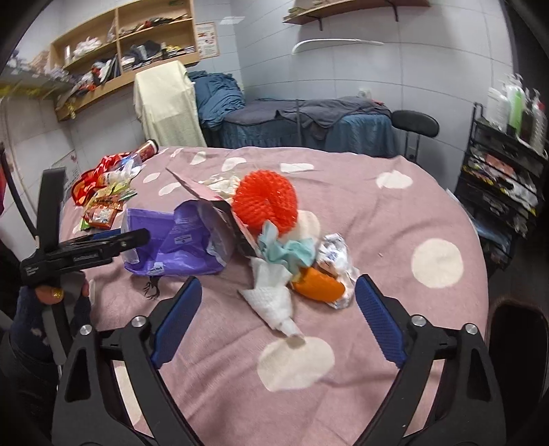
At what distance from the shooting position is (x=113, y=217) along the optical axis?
444 mm

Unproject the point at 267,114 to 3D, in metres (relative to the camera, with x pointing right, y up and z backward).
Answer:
(-0.070, 0.670, -1.201)

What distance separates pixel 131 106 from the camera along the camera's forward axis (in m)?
1.451

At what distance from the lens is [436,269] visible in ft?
0.584

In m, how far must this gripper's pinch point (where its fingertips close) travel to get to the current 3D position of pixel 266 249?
0.084

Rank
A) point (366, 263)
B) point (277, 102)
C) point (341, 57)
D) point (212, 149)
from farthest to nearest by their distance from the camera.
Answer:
point (277, 102) > point (341, 57) > point (212, 149) > point (366, 263)

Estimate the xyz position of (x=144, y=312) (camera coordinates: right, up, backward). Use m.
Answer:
(-0.153, -0.104, -0.190)

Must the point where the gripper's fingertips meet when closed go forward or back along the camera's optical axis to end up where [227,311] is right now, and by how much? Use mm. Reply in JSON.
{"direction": "forward", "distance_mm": 60}

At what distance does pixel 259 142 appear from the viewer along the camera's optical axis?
130.9 centimetres

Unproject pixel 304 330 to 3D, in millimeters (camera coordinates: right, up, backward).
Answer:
(27, -112, -196)

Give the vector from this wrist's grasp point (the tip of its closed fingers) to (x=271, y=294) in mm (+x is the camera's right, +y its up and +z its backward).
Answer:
(-8, -34, -68)

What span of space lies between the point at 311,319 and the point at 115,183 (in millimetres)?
790

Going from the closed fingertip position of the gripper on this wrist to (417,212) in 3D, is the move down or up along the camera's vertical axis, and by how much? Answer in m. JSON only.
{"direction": "up", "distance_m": 0.049}

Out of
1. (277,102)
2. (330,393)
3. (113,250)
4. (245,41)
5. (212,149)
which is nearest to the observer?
(330,393)

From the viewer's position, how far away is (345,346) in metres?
0.154

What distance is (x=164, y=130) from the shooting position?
1309mm

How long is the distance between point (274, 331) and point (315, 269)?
90 mm

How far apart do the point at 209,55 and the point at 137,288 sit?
10.239 feet

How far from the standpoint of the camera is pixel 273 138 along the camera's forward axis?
1.154m

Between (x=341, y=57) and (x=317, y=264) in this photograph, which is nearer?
(x=317, y=264)

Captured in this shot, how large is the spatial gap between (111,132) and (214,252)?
2.180m

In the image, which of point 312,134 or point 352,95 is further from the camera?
point 352,95

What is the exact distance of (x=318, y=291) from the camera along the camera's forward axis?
0.219m

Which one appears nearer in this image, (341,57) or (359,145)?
(359,145)

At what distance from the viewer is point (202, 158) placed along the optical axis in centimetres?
65.3

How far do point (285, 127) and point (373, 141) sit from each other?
0.469 metres

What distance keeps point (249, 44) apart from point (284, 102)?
51.15 inches
